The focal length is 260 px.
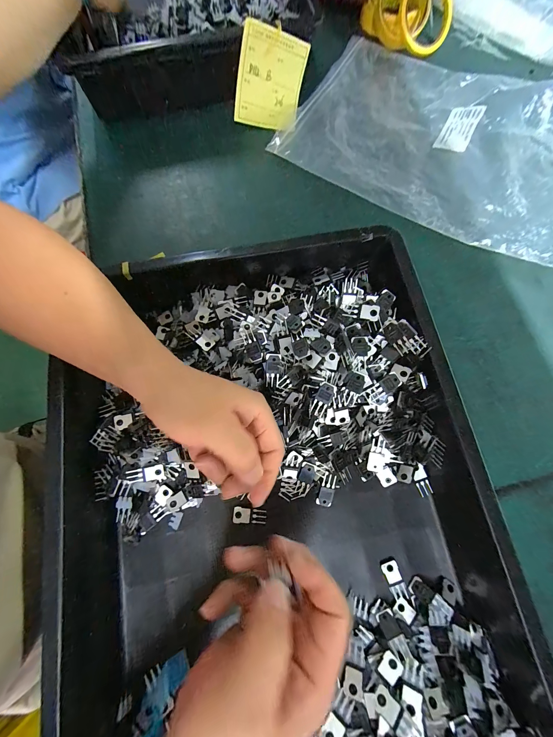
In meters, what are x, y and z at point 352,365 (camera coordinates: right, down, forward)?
(0.074, 0.000, 0.260)

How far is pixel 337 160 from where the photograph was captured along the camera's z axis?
1.376ft

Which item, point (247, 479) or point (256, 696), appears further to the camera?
point (247, 479)

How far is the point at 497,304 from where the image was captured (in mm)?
355

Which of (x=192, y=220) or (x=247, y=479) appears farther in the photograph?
(x=192, y=220)

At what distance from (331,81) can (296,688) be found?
2.416 ft

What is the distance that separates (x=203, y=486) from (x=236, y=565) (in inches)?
3.71

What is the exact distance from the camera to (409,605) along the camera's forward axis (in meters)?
0.25

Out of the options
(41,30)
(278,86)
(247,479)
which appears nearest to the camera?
(247,479)

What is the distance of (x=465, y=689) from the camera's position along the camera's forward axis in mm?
208

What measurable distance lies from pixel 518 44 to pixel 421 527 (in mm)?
829

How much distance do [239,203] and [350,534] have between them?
46.2cm

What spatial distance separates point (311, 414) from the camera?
261mm

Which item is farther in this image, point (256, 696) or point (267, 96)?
point (267, 96)

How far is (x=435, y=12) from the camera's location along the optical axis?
0.56 metres

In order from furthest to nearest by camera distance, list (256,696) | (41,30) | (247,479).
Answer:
(41,30) > (247,479) > (256,696)

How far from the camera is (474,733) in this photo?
0.19 m

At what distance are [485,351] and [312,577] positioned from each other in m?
0.34

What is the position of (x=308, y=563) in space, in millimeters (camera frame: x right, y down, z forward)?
(22, 133, 172)

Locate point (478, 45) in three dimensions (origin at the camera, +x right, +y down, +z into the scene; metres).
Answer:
(0.366, -0.582, 0.516)

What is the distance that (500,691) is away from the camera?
8.21 inches

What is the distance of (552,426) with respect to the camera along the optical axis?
30.9 cm

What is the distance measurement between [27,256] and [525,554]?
53.4 centimetres
